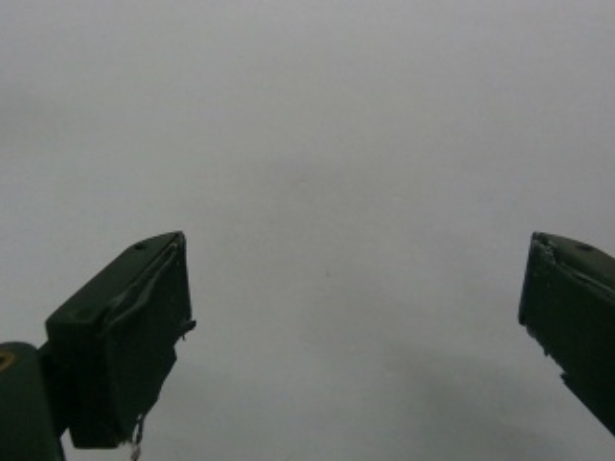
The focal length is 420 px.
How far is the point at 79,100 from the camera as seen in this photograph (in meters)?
0.216

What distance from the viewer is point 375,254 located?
0.511 ft

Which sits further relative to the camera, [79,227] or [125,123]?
[125,123]

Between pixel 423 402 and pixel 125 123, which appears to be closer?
pixel 423 402

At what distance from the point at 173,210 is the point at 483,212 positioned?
0.125 metres

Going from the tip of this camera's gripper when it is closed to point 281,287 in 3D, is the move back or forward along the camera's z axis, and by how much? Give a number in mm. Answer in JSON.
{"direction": "forward", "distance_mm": 38}

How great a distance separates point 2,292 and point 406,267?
0.490ft

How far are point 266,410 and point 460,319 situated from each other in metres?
0.070

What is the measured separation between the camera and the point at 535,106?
195 millimetres

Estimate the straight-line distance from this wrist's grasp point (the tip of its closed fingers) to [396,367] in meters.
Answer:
0.046

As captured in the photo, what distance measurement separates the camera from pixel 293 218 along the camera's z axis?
0.167 metres

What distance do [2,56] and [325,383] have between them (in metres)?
0.259

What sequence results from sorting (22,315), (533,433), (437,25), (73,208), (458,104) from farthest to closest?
(437,25)
(458,104)
(73,208)
(22,315)
(533,433)

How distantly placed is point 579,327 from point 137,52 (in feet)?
0.813

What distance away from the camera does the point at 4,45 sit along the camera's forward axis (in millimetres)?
250

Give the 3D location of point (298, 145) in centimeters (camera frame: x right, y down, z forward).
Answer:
(-0.4, -3.9, 18.9)

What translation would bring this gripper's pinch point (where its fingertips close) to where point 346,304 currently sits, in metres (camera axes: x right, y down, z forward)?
(0.002, 0.019, 0.034)

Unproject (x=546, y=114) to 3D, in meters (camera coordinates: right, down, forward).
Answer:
(0.112, -0.055, 0.192)

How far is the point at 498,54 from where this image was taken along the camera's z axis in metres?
0.217

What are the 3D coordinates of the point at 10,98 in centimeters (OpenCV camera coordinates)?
(-15.5, -6.9, 22.0)

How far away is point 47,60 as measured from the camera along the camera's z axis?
0.784ft

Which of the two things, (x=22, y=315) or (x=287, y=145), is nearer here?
(x=22, y=315)

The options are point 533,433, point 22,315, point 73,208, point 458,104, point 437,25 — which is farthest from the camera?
point 437,25

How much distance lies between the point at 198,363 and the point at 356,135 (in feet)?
0.383

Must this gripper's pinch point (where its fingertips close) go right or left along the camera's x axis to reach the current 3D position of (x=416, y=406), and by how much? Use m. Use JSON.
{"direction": "right", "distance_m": 0.021}

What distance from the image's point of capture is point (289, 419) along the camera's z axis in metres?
0.126

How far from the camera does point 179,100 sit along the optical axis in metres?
0.210
